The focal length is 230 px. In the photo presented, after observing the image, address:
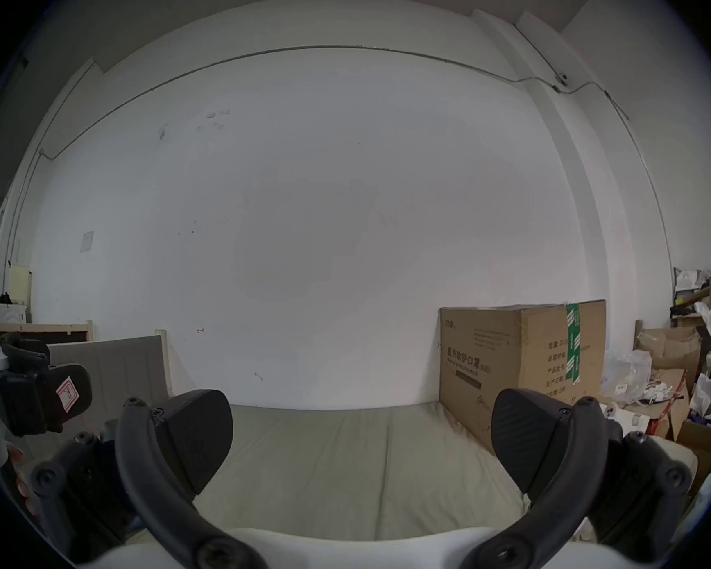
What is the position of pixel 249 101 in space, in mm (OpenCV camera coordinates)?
(-783, -1327, 1232)

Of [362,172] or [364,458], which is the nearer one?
[364,458]

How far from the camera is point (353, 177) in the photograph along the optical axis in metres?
1.21

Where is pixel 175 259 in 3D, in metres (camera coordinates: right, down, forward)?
(-1.061, -0.143, 1.103)

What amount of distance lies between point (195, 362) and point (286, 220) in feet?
3.13

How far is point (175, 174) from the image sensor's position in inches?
44.88

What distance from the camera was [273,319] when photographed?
3.689 ft

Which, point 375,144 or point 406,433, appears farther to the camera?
point 375,144

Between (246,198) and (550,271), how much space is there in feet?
6.41

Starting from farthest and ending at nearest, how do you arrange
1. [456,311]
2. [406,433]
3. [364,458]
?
[456,311] > [406,433] > [364,458]

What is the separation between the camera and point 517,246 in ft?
3.94

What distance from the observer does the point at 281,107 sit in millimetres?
1238

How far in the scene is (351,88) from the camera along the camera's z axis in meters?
1.27

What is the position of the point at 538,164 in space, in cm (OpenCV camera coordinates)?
(136.4, -89.8, 123.0)

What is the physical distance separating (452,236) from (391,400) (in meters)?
0.94

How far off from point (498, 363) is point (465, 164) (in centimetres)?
118.9

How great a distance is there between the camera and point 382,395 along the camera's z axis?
1122mm

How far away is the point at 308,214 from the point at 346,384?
905mm

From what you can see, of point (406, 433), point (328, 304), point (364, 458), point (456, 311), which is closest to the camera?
point (364, 458)

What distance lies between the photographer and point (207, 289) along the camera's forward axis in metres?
1.11

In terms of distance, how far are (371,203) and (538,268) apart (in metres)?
1.14

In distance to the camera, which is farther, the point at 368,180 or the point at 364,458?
the point at 368,180

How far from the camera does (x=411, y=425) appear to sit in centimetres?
87.6
